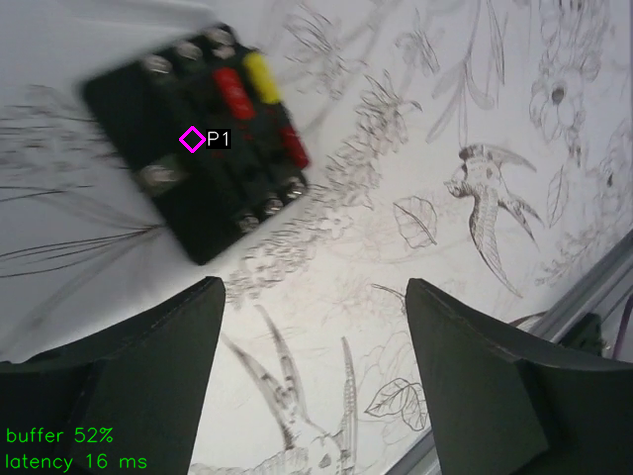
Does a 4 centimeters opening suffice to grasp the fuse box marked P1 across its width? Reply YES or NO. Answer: NO
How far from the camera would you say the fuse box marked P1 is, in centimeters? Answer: 14.8 centimeters
